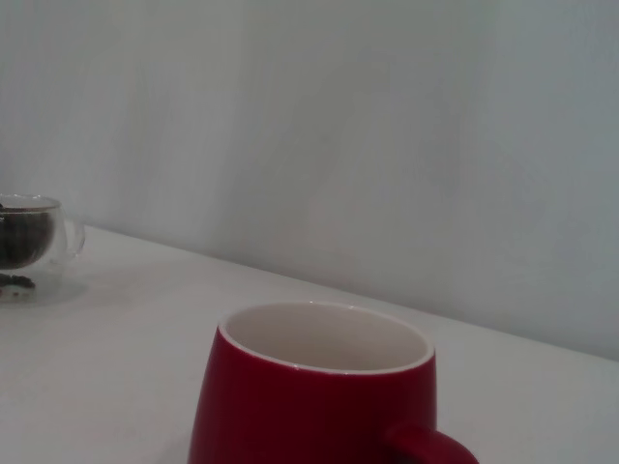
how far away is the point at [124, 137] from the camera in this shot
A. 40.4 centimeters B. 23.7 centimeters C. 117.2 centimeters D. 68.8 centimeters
D
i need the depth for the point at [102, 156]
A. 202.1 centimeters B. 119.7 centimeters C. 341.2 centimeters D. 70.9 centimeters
D
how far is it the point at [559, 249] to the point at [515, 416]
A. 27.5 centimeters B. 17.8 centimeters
B
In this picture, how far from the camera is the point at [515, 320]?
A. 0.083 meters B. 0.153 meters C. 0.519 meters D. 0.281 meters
C
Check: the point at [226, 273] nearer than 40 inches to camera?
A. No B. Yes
B
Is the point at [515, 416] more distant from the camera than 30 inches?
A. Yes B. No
B
